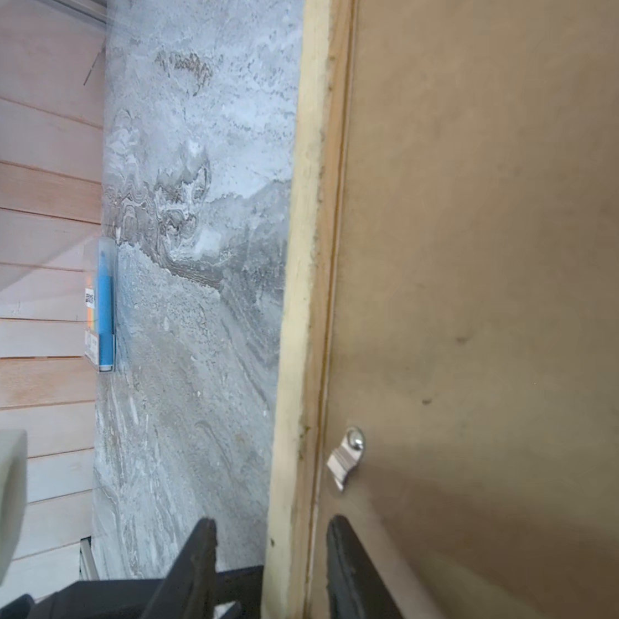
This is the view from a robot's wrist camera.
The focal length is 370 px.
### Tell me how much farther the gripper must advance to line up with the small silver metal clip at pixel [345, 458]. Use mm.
22 mm.

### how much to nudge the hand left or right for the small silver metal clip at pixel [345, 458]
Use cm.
Right by 2.4 cm.

